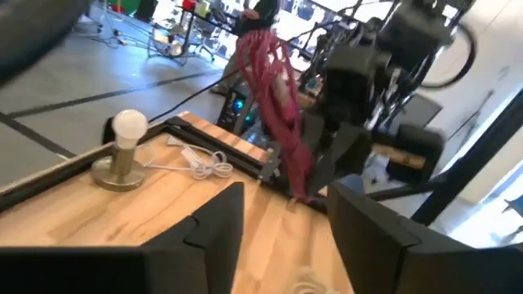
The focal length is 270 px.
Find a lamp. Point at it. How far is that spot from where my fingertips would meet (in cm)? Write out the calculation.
Where the fingertips would meet: at (287, 196), depth ≈ 11.0 cm
Lamp: at (117, 171), depth ≈ 52.7 cm
Forward = object depth - fingertip depth = 52.7 - 11.0 = 41.7 cm
Right of the fingertips ≈ -30.2 cm
Down from the fingertips ≈ 2.4 cm
Distance = √(forward² + right² + down²) = √(41.7² + (-30.2)² + 2.4²) = 51.5 cm
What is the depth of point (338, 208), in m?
0.09
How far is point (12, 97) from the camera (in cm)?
200.8
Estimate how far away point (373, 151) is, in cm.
26.3
